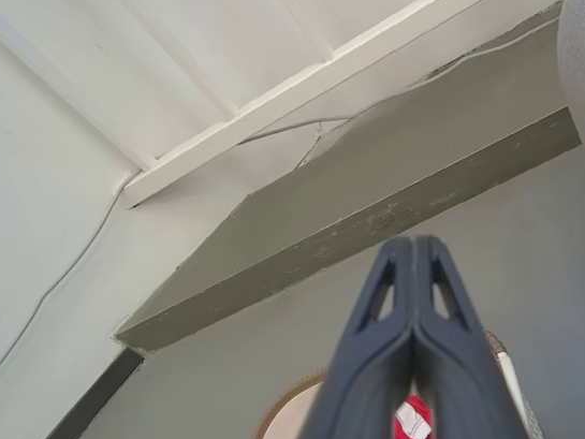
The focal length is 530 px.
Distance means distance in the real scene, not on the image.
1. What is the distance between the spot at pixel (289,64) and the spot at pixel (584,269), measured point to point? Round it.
73 centimeters
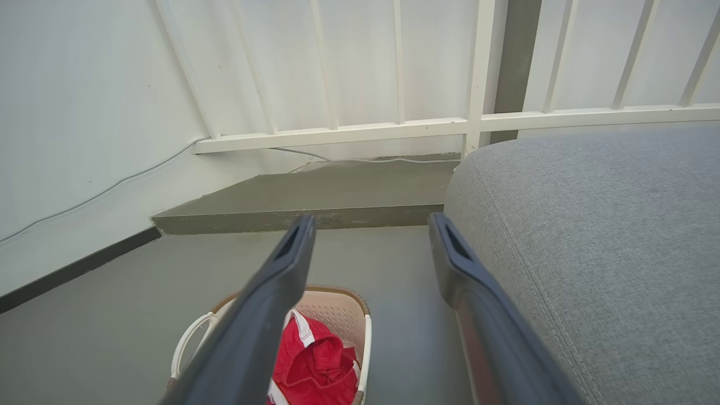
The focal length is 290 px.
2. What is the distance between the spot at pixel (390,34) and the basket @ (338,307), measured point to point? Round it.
85 centimeters
